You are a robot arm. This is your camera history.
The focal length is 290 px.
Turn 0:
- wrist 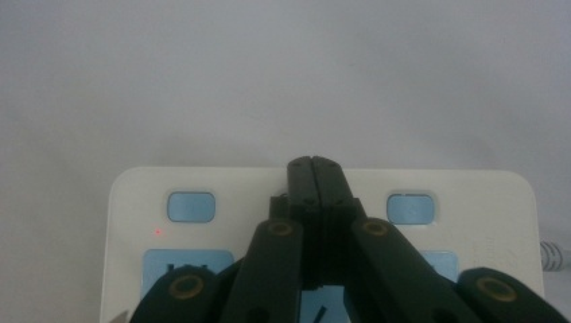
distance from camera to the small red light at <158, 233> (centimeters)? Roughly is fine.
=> 11 cm
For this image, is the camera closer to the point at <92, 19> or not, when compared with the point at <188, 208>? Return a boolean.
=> false
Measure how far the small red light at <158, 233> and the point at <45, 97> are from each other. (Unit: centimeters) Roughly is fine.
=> 10 cm
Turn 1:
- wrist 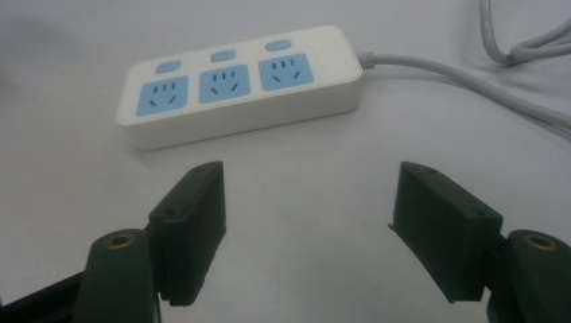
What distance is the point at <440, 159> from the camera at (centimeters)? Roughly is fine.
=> 18 cm
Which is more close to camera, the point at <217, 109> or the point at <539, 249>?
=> the point at <539, 249>
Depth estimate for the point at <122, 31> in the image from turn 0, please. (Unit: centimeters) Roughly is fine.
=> 15 cm
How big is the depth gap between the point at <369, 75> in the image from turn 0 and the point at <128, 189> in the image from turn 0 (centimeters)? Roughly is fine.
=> 4 cm
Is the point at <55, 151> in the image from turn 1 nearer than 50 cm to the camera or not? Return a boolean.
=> true
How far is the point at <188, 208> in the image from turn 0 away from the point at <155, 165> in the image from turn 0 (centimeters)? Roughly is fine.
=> 4 cm
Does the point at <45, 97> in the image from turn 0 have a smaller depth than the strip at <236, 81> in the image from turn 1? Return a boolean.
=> true
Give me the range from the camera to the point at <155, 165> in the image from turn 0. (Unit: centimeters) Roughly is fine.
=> 14 cm
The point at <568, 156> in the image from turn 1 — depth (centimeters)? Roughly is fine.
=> 17 cm
